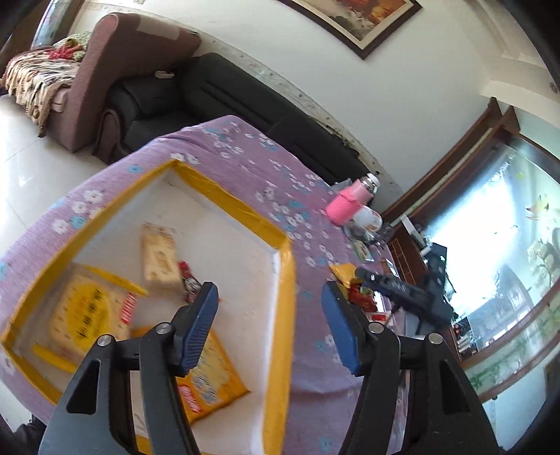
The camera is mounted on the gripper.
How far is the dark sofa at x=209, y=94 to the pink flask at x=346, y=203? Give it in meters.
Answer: 1.276 metres
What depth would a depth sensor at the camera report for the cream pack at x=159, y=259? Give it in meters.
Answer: 0.193 metres
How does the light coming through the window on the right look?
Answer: Very bright, washed out
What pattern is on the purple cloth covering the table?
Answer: A floral pattern
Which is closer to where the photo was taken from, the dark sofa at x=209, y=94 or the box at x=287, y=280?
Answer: the box
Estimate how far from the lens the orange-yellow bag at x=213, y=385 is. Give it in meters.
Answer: 0.143 metres
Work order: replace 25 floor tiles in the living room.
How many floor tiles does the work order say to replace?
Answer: 25 floor tiles
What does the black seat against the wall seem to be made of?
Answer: It seems to be made of leather or a leather-like material.
